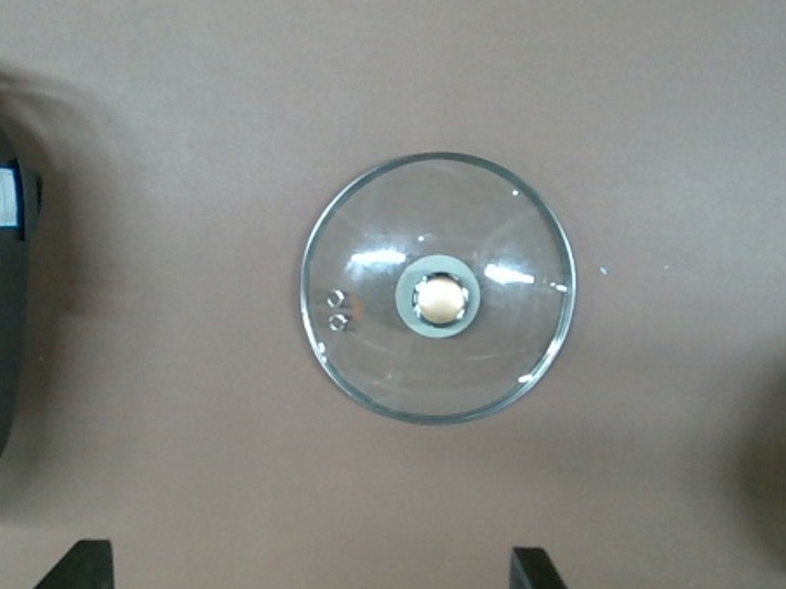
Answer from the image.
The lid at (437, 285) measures 24.2 centimetres across.
